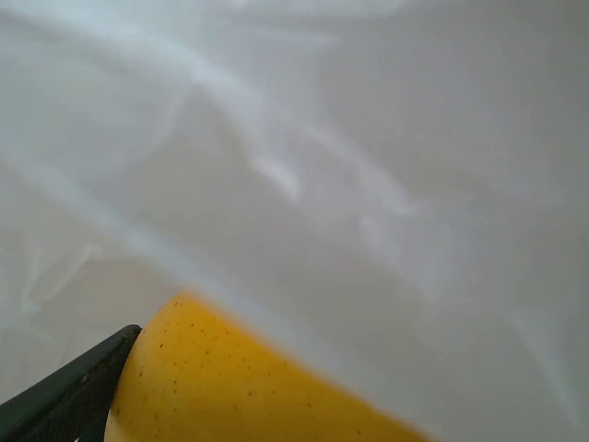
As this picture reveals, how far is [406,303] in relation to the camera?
0.22m

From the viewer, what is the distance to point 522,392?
178mm

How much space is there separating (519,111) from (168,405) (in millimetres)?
248

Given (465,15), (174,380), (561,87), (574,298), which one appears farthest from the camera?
(465,15)

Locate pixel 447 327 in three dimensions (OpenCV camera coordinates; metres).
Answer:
(0.080, 0.056, 0.203)

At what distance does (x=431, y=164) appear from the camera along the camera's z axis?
0.24 meters

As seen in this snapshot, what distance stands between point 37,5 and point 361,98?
1.127ft

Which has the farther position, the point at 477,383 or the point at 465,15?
the point at 465,15

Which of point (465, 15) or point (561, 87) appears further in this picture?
point (465, 15)

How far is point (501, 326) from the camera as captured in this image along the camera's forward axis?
0.631 ft

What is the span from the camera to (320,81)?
1.018 ft

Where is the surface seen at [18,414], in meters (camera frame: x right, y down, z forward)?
(-0.046, 0.032, 0.063)

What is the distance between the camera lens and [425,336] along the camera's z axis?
206 millimetres

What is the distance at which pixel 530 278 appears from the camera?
0.640 ft

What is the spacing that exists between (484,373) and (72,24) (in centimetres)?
44.0

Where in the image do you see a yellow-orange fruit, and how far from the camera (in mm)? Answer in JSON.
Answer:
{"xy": [244, 397], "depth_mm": 67}

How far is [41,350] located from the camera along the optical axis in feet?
1.04

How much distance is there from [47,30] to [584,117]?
45.1cm
